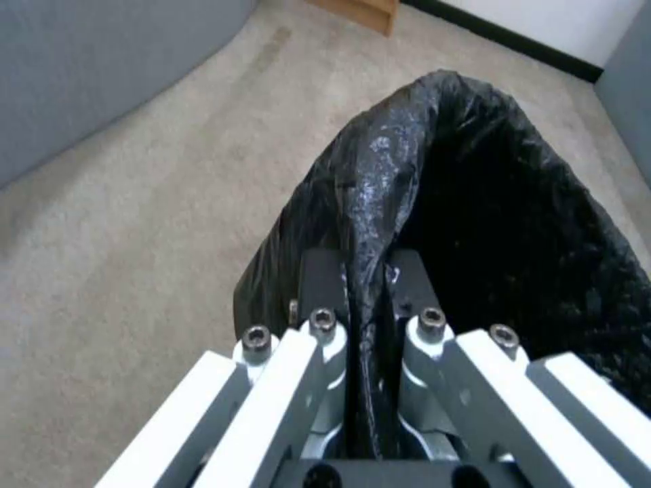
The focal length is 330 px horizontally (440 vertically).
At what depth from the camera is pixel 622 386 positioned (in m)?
0.194

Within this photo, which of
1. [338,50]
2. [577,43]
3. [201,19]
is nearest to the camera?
[201,19]

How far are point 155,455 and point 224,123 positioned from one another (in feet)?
2.162

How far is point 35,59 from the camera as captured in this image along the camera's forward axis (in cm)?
44.0

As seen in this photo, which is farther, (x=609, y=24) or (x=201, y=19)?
(x=609, y=24)

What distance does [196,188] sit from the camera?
0.549m

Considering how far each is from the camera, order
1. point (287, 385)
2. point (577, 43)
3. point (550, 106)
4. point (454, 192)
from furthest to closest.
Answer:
1. point (577, 43)
2. point (550, 106)
3. point (454, 192)
4. point (287, 385)

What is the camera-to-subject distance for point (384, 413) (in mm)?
87

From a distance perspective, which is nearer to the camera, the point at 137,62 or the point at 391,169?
the point at 391,169

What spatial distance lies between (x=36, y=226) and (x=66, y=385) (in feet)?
0.640

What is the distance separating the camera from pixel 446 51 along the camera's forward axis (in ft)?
3.747

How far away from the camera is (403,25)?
1174mm

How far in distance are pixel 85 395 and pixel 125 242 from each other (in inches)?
6.60

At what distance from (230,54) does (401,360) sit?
84.5 cm

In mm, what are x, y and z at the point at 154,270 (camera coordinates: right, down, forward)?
(-236, 27, 451)

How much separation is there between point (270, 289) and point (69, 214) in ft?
1.540

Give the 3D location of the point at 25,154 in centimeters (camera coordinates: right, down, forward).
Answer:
(-43.4, -9.6, 47.0)

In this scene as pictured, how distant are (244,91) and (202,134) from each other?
157mm

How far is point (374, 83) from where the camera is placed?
893mm

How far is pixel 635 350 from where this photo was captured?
0.192 meters

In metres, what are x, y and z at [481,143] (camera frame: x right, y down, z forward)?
(0.087, -0.042, 0.185)

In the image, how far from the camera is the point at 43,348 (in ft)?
1.209
